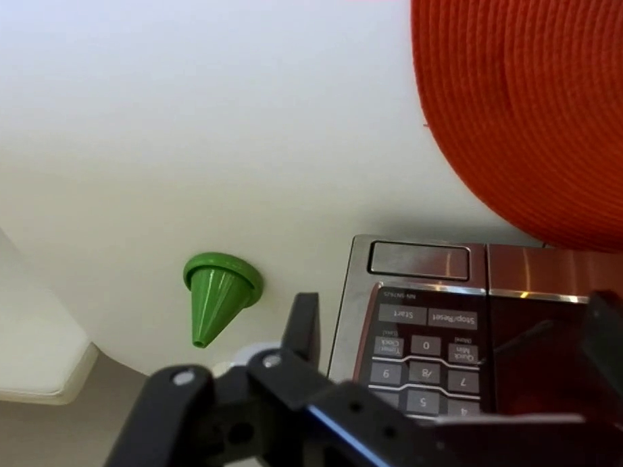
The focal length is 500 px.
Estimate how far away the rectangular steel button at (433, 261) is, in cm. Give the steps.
Physical span ≈ 6.1 cm
Edges: (371, 257), (468, 264)
Apparent span = √((468 − 371)² + (264 − 257)²) = 97 px
Depth = focal length × physical span / apparent span = 500 × 6.1 / 97 = 31.4 cm
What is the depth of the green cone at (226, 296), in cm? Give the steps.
Physical span ≈ 5.9 cm
Edges: (191, 302), (261, 292)
Apparent span = √((261 − 191)² + (302 − 292)²) = 71 px
Depth = focal length × physical span / apparent span = 500 × 5.9 / 71 = 41.5 cm
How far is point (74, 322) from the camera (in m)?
0.575
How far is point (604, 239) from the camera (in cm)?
34.2
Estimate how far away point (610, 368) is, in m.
0.145
